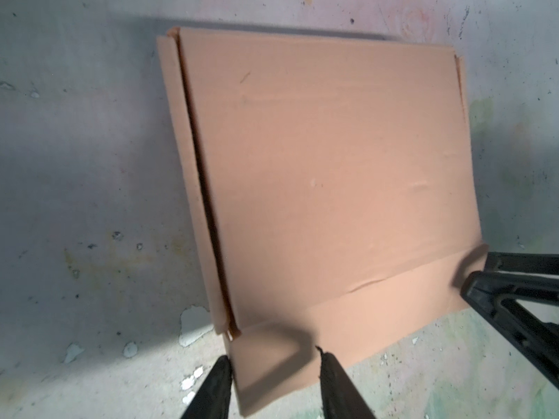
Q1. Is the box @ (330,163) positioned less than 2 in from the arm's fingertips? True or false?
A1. false

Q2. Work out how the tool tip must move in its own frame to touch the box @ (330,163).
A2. 0.9 in to the right / 2.6 in up / 1.4 in forward

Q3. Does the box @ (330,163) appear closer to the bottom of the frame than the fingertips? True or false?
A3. false

